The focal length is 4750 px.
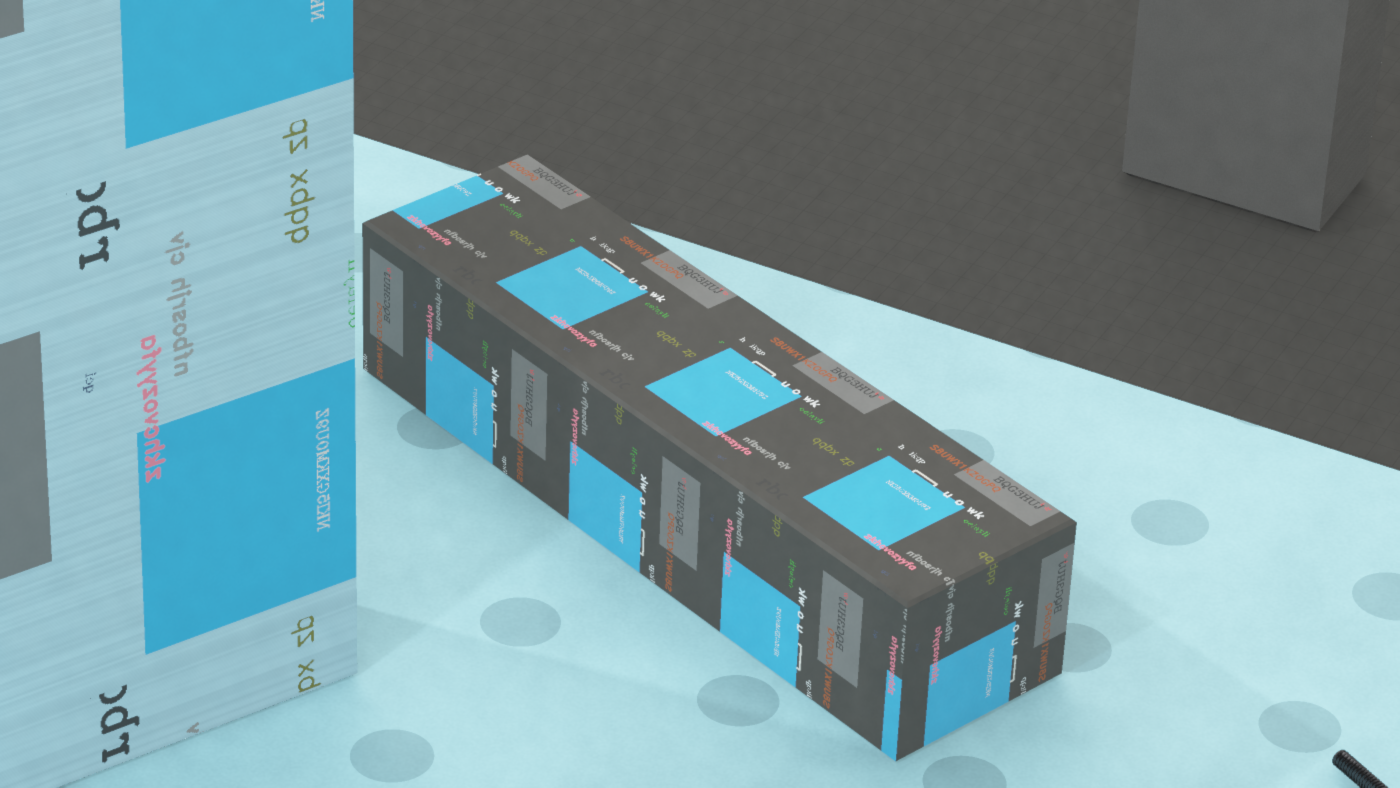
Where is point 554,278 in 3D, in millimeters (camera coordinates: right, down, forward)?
(-32, -25, 1030)

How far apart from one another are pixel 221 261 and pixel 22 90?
0.064 m

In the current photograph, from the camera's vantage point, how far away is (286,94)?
889 mm

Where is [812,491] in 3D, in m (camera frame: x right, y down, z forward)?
(0.023, 0.020, 0.968)

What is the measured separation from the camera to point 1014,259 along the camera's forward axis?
273.3cm

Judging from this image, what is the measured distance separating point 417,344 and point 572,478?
5.4cm

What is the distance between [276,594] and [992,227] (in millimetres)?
1831

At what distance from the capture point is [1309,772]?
37.93 inches

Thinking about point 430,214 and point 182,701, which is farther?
point 430,214

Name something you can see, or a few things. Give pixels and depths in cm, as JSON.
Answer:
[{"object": "box", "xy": [719, 454], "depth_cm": 97.8}]

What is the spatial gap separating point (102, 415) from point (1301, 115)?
1.890m

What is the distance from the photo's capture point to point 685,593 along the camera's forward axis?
3.276 ft

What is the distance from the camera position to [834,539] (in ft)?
3.132

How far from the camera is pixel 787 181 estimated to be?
9.167ft

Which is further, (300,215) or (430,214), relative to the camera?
(430,214)

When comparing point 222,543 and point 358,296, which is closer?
point 222,543

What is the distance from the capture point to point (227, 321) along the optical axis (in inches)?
35.78

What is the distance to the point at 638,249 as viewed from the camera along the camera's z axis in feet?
3.413
